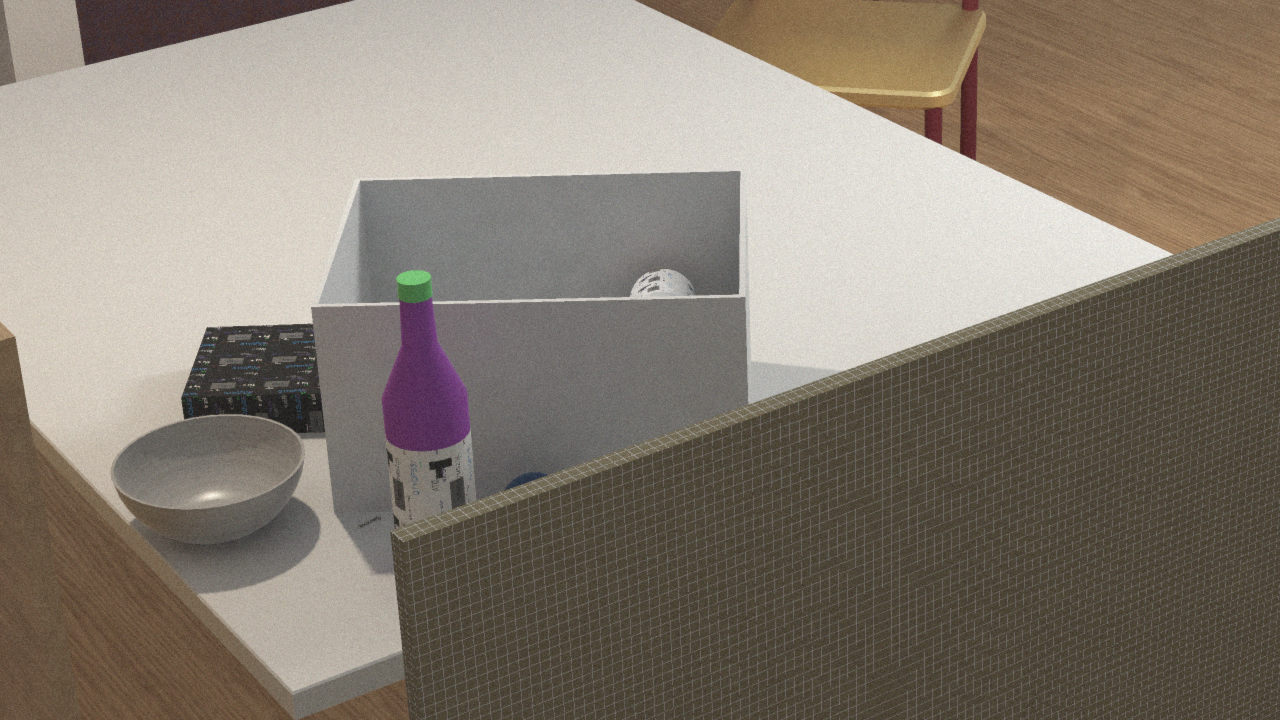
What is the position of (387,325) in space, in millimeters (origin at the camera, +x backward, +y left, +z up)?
(-2390, 233, 32)

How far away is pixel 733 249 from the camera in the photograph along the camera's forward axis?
266.5 centimetres

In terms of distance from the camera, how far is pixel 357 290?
261.5 cm

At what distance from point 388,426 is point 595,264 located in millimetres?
461

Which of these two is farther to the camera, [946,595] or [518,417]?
[518,417]

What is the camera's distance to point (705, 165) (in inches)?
126.22

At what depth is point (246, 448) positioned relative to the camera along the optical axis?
252.7 cm

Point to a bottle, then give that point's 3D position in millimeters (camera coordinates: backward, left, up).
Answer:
[425, 415], at (-2258, 187, -48)

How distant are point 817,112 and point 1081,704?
3.845 feet

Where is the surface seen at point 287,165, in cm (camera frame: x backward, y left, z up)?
(-326.5, 44.5, 24.5)

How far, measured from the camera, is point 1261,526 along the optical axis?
7.971 ft

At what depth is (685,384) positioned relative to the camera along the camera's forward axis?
94.73 inches

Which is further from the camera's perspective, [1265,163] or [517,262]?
[1265,163]

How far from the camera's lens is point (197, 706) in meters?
3.44

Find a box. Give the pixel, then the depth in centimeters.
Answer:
[257, 375], 264.9 centimeters

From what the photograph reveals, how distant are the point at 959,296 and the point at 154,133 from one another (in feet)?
3.76

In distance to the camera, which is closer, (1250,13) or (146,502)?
(146,502)

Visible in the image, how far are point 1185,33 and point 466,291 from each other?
320.0 cm

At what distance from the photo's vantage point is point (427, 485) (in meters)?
2.29
